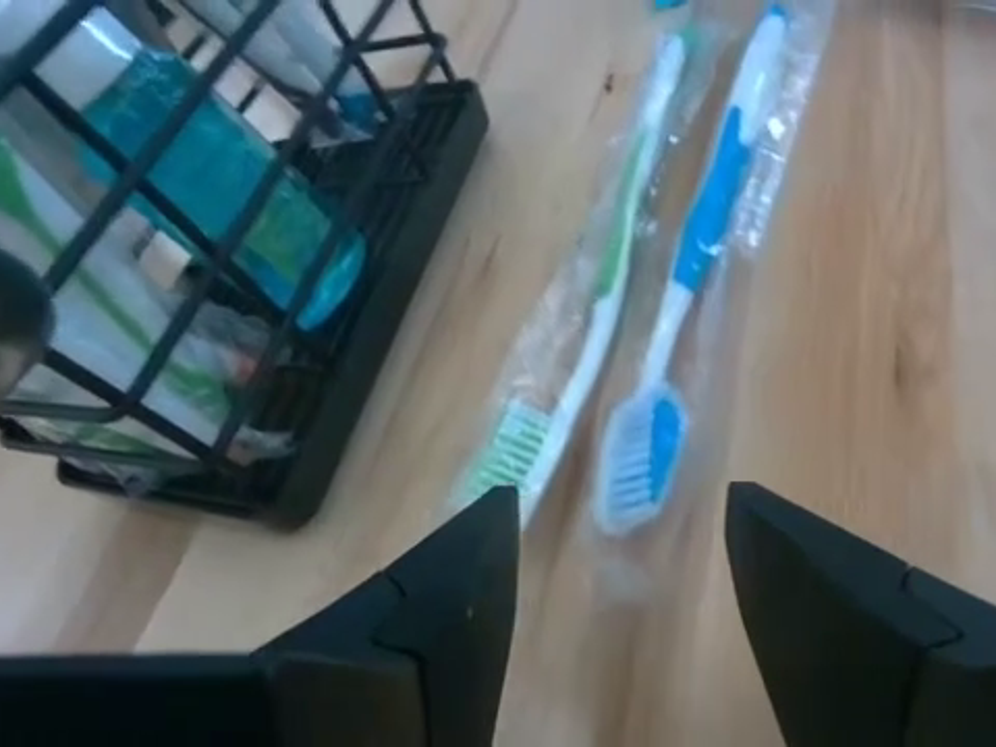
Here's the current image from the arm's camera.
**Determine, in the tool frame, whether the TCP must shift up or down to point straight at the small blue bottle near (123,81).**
To aim directly at the small blue bottle near (123,81), the end effector must shift, in its own frame, up.

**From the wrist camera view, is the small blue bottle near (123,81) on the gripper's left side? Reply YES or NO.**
YES

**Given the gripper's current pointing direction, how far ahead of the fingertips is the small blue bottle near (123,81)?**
That'd be 4.6 cm.

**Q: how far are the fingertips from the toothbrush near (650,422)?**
The fingertips are 3.8 cm from the toothbrush near (650,422).

